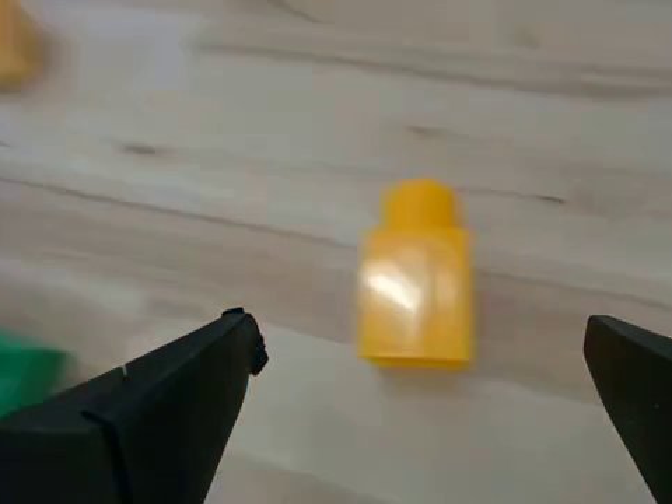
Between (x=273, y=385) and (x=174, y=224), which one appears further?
(x=174, y=224)

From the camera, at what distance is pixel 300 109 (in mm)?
194

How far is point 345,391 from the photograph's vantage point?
0.507ft

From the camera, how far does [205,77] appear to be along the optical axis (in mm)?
211

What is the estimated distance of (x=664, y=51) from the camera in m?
0.164

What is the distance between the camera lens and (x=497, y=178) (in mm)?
165

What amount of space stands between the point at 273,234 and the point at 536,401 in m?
0.110

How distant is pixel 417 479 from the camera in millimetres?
141

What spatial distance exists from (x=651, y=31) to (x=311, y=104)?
5.48 inches

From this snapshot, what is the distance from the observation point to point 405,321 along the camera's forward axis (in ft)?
0.415

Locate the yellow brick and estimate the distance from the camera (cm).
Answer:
(416, 280), 12.9 cm

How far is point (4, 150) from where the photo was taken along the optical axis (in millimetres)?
224

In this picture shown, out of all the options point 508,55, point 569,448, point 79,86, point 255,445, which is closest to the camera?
point 569,448

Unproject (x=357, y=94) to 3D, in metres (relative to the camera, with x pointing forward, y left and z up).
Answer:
(0.190, -0.009, 0.066)

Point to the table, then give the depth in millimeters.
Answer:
(632, 182), 152 millimeters

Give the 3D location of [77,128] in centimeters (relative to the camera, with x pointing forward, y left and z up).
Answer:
(21.9, 11.7, 5.6)

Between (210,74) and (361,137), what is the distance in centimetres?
7.9

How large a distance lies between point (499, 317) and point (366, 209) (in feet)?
0.205
